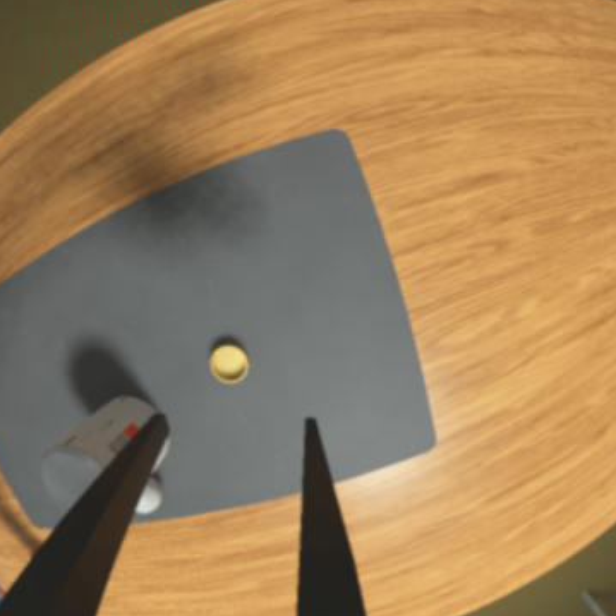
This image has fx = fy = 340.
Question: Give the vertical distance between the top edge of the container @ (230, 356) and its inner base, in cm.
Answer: 1.0

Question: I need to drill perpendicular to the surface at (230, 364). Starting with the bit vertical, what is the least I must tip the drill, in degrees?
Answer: 1

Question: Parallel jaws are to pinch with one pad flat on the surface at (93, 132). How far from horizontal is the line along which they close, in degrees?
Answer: 90

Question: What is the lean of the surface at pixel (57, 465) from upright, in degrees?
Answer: 90

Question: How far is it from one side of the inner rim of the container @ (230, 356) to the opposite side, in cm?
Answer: 2.9

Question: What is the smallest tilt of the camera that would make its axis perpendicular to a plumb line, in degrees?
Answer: 84

